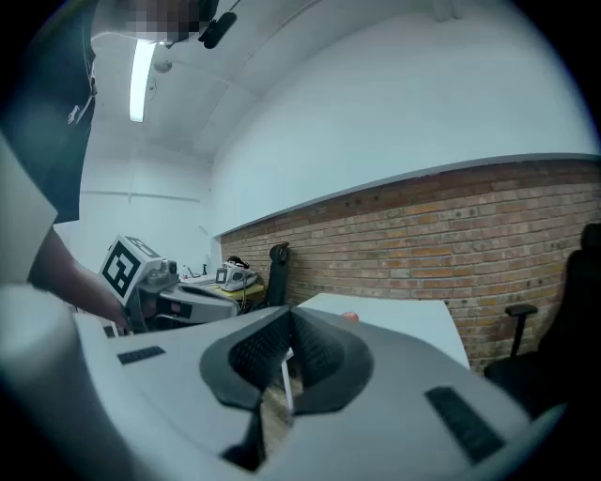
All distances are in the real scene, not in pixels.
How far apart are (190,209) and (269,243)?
1784 millimetres

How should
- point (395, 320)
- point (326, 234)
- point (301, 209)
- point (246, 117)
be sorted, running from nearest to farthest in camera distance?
1. point (395, 320)
2. point (326, 234)
3. point (301, 209)
4. point (246, 117)

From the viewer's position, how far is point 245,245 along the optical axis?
175.4cm

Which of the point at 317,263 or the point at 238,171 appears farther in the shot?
the point at 238,171

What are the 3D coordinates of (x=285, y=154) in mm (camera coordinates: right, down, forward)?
(-121, -708, 1081)

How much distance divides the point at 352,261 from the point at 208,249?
237.0 cm

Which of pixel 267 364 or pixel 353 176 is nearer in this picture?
pixel 267 364

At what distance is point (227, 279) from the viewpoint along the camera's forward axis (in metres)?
1.153

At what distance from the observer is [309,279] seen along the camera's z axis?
43.74 inches

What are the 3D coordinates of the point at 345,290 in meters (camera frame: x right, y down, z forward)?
(0.311, 0.350, 0.916)

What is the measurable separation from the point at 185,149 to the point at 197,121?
2.498 feet

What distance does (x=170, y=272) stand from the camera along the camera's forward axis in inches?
6.93

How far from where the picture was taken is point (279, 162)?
1.122 metres

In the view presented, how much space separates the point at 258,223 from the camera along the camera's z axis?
5.096 feet

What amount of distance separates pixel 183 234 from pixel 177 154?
1.492 meters

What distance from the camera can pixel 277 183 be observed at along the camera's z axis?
1.143 meters

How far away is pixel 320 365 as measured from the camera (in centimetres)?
7.2

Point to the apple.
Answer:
(350, 318)
